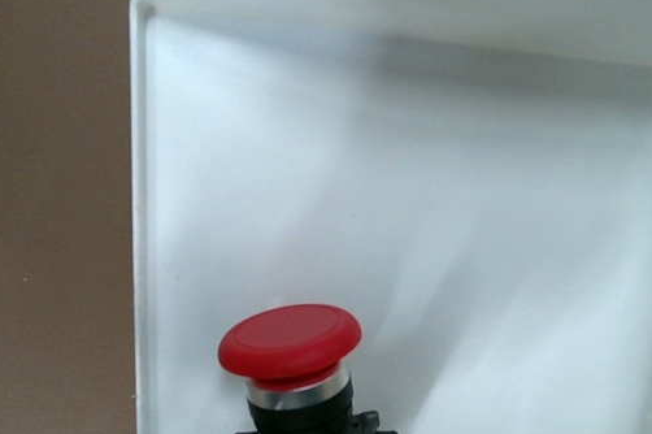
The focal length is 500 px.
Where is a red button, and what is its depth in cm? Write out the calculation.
Pixel: (288, 347)
Edge pixels: (220, 346), (355, 346)
Size in the image = 355 − 220 = 135 px
Actual size ≈ 3.8 cm
Distance from the camera = focal length × actual size ÷ size in the image = 500 × 3.8 ÷ 135 = 14.1 cm
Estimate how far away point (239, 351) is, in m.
0.137
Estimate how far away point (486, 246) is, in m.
0.166
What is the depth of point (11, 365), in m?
0.304
